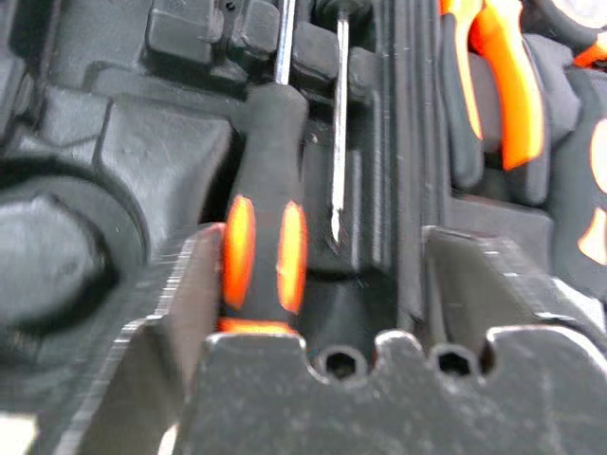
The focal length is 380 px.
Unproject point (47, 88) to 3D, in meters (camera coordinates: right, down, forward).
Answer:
(-0.073, -0.040, 0.108)

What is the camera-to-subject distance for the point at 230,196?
110 mm

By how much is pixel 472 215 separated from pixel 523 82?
71 millimetres

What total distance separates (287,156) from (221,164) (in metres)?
0.020

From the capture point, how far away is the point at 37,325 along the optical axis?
91 millimetres

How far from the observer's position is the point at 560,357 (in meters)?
0.053

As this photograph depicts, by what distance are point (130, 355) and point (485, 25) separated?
191 mm

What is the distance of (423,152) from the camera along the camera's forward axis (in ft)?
0.433

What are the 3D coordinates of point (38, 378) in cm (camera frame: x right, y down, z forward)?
(-6.2, 3.6, 8.7)

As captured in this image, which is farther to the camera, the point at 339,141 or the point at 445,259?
the point at 339,141

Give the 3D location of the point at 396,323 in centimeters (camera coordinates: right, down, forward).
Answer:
(3.0, 2.9, 11.4)

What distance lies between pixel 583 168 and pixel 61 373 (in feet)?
0.658

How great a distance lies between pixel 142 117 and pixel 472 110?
11.8cm

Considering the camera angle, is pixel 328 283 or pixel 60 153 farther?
pixel 328 283

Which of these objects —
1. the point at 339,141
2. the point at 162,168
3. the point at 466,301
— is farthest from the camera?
the point at 339,141

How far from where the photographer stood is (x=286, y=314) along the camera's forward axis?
0.100 m

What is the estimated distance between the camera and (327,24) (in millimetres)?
144

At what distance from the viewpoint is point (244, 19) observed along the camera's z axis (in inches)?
5.07

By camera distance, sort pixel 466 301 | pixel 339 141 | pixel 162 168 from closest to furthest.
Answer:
pixel 466 301 < pixel 162 168 < pixel 339 141

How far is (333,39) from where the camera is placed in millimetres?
138

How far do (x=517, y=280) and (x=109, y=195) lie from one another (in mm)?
102

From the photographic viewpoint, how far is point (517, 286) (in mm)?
66

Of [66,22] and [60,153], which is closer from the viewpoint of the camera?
[60,153]
